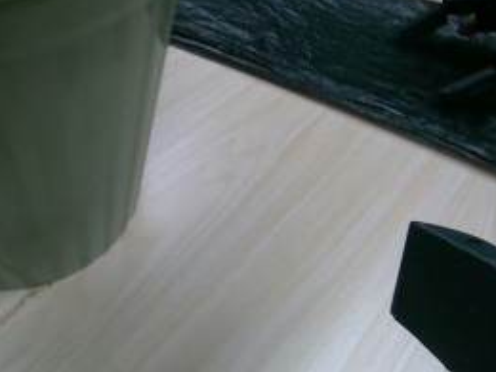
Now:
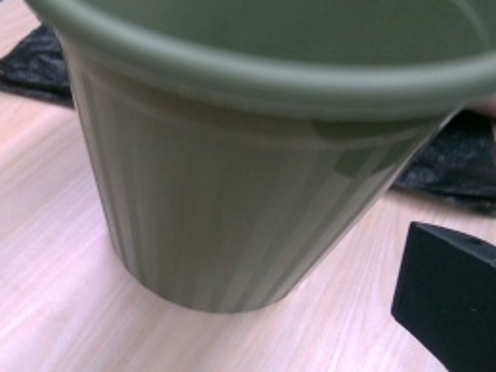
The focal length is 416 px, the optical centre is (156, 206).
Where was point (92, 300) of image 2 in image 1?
[180, 226]
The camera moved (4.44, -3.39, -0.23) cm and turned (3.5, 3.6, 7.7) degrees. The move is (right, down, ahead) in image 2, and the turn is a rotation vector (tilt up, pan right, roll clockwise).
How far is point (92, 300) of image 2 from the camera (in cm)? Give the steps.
Match in image 1: (180, 226)
Lens distortion: small
Corrected for the turn = (180, 226) rotated by (-3.5, -3.6, -7.7) degrees = (158, 250)
Parallax in x = 158 - 92 = 66 px
Pixels from centre = 158 - 156 = 2 px
Depth = (focal length * move right - pixels from centre * move ahead) / parallax = (416 * 4.44 - 2 * (-0.23)) / 66 = (1847.04 - (-0.46)) / 66 = 1847.5 / 66 = 28.0 cm
